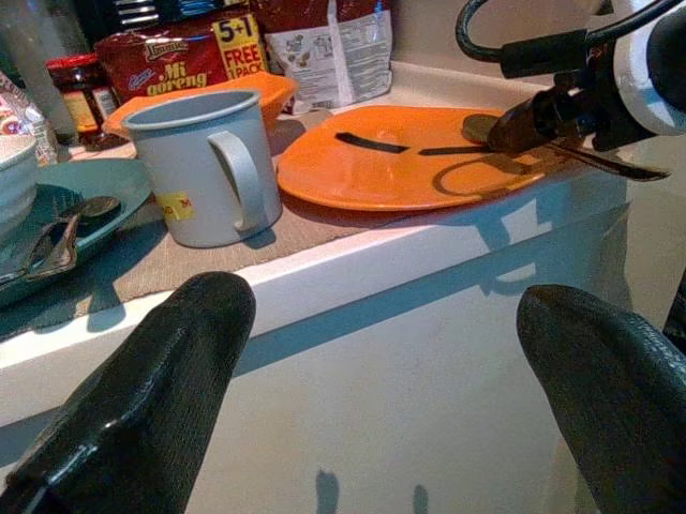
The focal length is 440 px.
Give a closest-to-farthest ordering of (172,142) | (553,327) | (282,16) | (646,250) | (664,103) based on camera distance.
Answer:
(553,327), (664,103), (172,142), (646,250), (282,16)

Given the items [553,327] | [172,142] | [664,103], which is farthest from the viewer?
[172,142]

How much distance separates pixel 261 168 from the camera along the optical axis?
0.848ft

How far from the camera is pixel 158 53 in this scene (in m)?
0.47

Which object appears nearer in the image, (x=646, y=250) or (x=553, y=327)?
(x=553, y=327)

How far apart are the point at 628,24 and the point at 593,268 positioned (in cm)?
23.0

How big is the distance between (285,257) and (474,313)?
0.16 m

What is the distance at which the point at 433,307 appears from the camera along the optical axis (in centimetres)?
31.0

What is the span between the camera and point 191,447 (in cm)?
7.3

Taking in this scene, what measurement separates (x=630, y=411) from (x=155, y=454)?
7.0 centimetres

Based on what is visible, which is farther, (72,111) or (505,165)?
(72,111)

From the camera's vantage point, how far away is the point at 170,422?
65 mm

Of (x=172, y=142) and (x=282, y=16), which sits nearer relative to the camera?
(x=172, y=142)

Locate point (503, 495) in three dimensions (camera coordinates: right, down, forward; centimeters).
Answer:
(18.3, 28.3, 51.9)

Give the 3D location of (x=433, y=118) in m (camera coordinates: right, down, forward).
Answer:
(0.077, -0.128, 0.400)

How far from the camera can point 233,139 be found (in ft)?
0.75

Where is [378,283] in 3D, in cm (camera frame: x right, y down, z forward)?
(1.8, 1.5, 26.1)

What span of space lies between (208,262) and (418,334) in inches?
6.15

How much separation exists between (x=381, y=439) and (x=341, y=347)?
12.1 cm

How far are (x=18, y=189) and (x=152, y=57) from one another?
28.1 centimetres

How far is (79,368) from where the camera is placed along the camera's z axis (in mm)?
218

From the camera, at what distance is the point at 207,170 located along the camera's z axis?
24.0cm

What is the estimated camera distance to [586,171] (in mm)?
285
